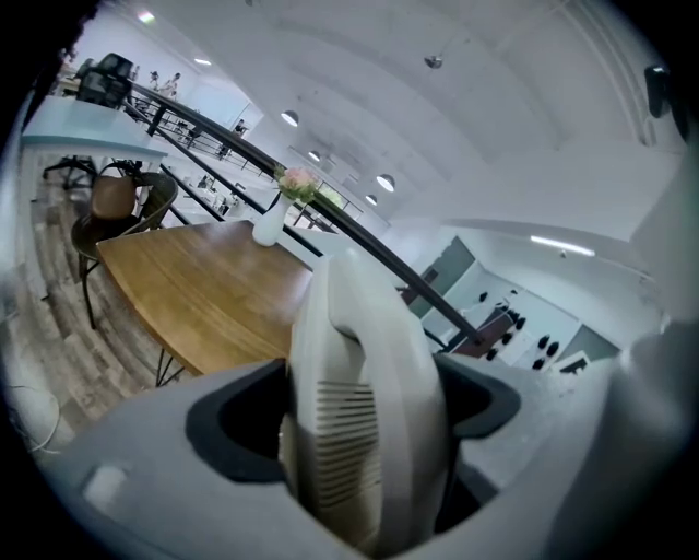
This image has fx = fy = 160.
Along the viewing direction, how far away is the point at x=507, y=264? Tell me briefly. The depth is 4.09 m.
The point at x=483, y=258 or the point at x=237, y=339: which one is farther away from the camera? Tell me briefly. The point at x=483, y=258.
Judging by depth only, is the point at x=416, y=287 nearer to the viewer than the point at x=460, y=252? Yes
How far from the camera would you say the point at x=264, y=326 is? Tell me briefly. About 0.46 m from the camera.
Camera distance of the point at x=224, y=306? Tell me briefly. About 0.41 m.
Can you estimate how far the point at x=507, y=264 is from the point at x=237, y=339? Tell me briefly. Close to 6.38 m.
